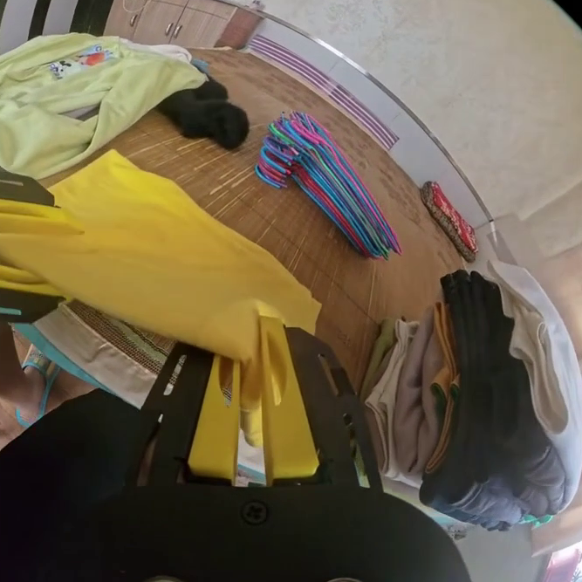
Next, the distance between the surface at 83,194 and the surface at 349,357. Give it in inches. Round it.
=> My estimate is 21 inches.
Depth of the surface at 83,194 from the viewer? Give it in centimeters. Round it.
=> About 26 centimeters.
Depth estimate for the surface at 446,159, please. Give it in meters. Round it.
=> 1.70 meters or so.
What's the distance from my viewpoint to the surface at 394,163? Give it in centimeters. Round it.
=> Somewhere near 186 centimeters.
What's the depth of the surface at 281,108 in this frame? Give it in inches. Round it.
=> Approximately 39 inches.
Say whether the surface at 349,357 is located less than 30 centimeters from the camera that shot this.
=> no
